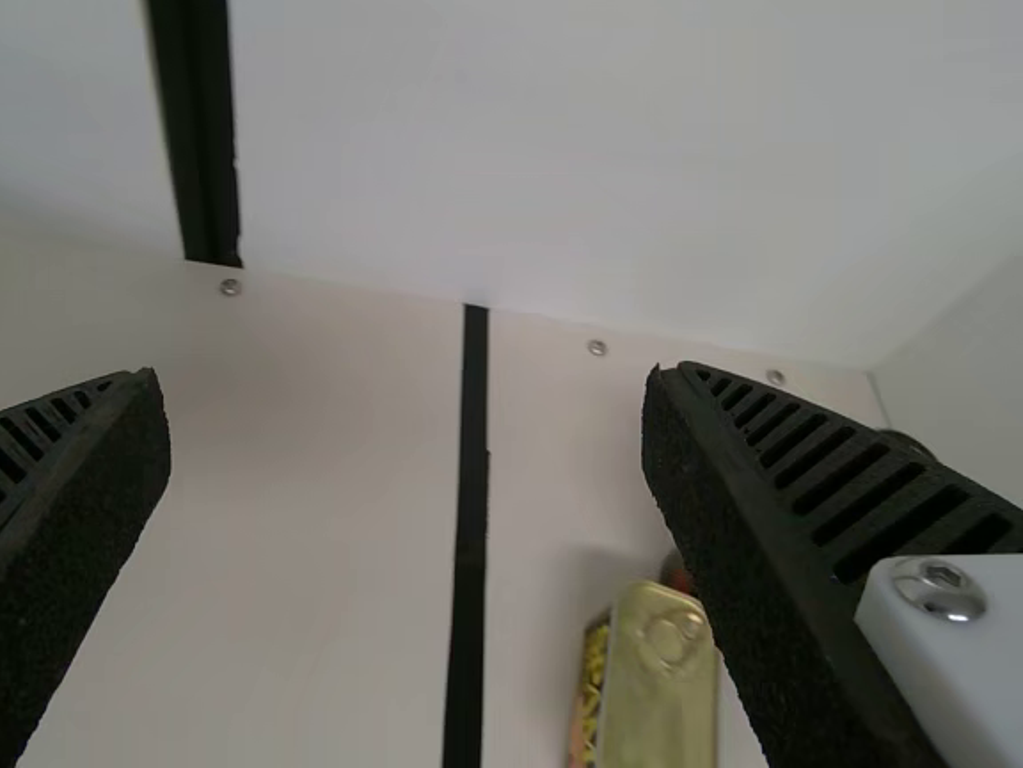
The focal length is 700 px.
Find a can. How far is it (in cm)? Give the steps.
Position in the image: (645, 701)
Edges: (581, 673), (716, 678)
Size in pixels = √((716 - 581)² + (678 - 673)²) = 135 px
Physical size ≈ 6.4 cm
Distance = focal length × physical size / size in pixels = 700 × 6.4 / 135 = 33.2 cm
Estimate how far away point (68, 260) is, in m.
0.453
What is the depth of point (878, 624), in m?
0.061
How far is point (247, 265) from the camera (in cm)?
47.7
